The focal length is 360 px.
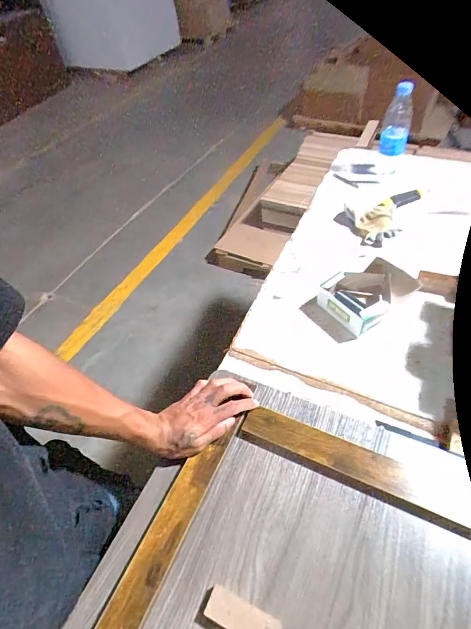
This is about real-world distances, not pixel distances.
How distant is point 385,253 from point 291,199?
950 mm

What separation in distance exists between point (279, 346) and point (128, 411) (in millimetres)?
293

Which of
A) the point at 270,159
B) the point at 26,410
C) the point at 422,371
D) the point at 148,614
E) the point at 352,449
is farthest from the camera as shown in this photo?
the point at 270,159

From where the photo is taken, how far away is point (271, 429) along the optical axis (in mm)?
519

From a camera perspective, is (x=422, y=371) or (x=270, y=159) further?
(x=270, y=159)

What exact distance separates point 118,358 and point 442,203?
59.96 inches

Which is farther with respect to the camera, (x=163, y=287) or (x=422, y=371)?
(x=163, y=287)

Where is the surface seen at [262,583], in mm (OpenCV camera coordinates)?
(31, 313, 416)

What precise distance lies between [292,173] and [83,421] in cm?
158.6

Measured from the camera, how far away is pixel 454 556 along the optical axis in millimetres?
408

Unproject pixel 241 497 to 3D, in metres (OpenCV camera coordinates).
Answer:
(0.008, 0.246, 0.480)

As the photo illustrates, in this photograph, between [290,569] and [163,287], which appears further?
[163,287]

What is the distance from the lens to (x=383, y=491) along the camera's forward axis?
45.8cm

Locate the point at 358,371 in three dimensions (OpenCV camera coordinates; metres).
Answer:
(0.203, 0.095, 0.593)

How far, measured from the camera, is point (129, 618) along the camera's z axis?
15.64 inches

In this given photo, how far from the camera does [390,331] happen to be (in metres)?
0.63

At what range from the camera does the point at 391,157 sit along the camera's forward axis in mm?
906

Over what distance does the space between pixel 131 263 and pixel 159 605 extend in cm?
181.4

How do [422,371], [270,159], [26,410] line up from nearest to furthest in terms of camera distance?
[26,410] < [422,371] < [270,159]

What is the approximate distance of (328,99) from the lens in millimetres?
2256

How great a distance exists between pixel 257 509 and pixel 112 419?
0.22 m

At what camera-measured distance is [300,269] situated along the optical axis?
75.5 cm

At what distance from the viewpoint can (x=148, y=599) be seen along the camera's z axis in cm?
40.6
